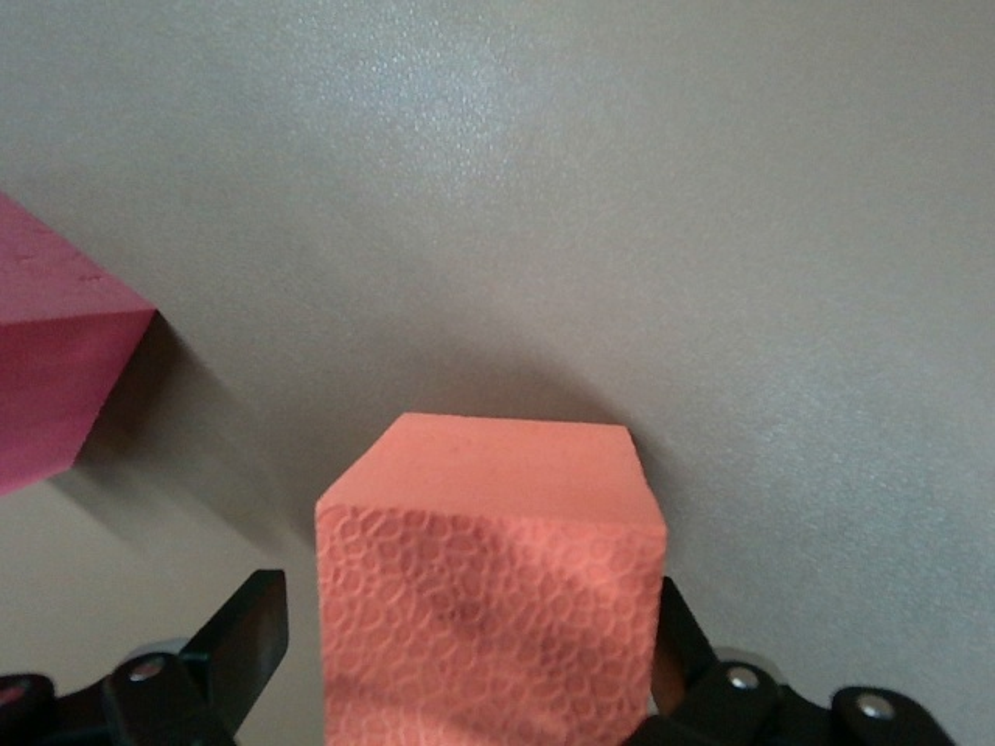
<question>Horizontal alignment with the red cube at (55,367) requires moving which way, left or right?
[A] left
[B] right</question>
<answer>A</answer>
<question>In end-effector terms, how much left/right and up/down until the tool tip points at the orange cube at (490,583)?
[A] 1 centimetre to the right, 3 centimetres down
[B] 1 centimetre to the right, 3 centimetres up</question>
<answer>B</answer>
<question>Operator here: in the gripper camera, should I jog up or down to aim at the red cube at (55,367)?
[A] up
[B] down</question>
<answer>A</answer>
